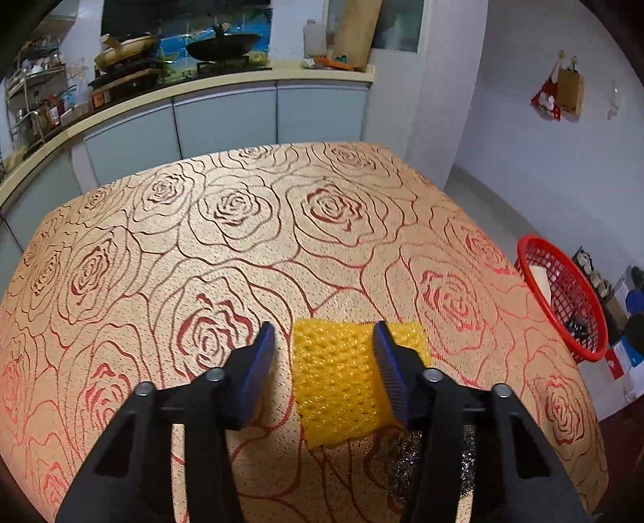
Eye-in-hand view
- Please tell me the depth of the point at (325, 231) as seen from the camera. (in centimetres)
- 21.4 cm
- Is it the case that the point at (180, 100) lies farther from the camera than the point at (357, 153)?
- Yes
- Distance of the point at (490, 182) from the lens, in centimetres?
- 169.4 cm
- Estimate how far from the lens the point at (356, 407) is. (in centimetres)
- 10.1 cm
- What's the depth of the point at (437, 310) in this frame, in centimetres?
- 16.6 cm
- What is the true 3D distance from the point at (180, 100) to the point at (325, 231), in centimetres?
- 77.8 cm
